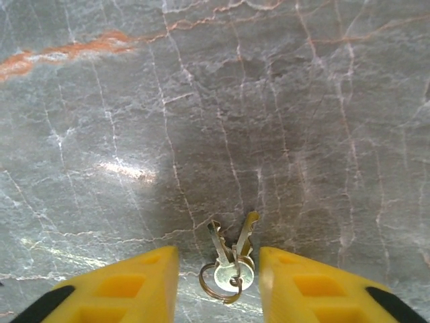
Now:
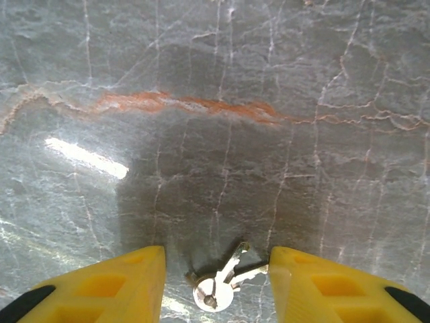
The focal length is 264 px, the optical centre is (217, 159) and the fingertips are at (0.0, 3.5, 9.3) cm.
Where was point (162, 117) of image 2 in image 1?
[35, 75]
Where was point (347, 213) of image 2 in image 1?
[245, 127]
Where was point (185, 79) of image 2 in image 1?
[38, 31]
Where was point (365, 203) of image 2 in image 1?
[260, 110]
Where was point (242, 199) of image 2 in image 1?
[135, 138]
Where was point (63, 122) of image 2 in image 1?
out of view
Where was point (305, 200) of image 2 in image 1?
[195, 124]
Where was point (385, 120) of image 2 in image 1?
[242, 6]
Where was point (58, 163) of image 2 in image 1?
out of view
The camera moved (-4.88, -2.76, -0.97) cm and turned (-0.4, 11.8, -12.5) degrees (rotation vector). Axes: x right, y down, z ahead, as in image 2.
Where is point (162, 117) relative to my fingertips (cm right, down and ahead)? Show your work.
Match in image 1: (35, 75)
Lens distortion: small
Without the rotation = (35, 75) rotated by (0.4, -11.8, 12.5) degrees = (-31, 6)
Shift in x = -31 - 162 = -193 px
Pixels from centre = -31 - 217 = -248 px
Depth = (focal length · move right - pixels from centre · move ahead) / shift = (264 · (-4.88) - (-248) · (-0.97)) / (-193) = (-1288.32 - 240.56) / (-193) = -1528.88 / (-193) = 7.9 cm
Right of the camera = (x - centre x) · depth / focal length = (162 - 217) · 7.9 / 264 = -1.6 cm
Down from the camera = (y - centre y) · depth / focal length = (117 - 159) · 7.9 / 264 = -1.3 cm
From the fingertips = (right, down, depth) - fingertips = (-1.6, -1.3, 7.9) - (0.0, 3.5, 9.3) = (-1.6, -4.8, -1.4) cm
Between the fingers? no
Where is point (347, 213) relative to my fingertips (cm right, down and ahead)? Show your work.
Match in image 1: (245, 127)
Lens distortion: small
Without the rotation = (245, 127) rotated by (0.4, -11.8, 12.5) degrees = (197, 126)
Shift in x = 197 - 347 = -150 px
Pixels from centre = 197 - 217 = -20 px
Depth = (focal length · move right - pixels from centre · move ahead) / shift = (264 · (-4.88) - (-20) · (-0.97)) / (-150) = (-1288.32 - 19.4) / (-150) = -1307.72 / (-150) = 8.7 cm
Right of the camera = (x - centre x) · depth / focal length = (347 - 217) · 8.7 / 264 = 4.3 cm
Down from the camera = (y - centre y) · depth / focal length = (213 - 159) · 8.7 / 264 = 1.8 cm
From the fingertips = (right, down, depth) - fingertips = (4.3, 1.8, 8.7) - (0.0, 3.5, 9.3) = (4.3, -1.7, -0.6) cm
Between the fingers? maybe
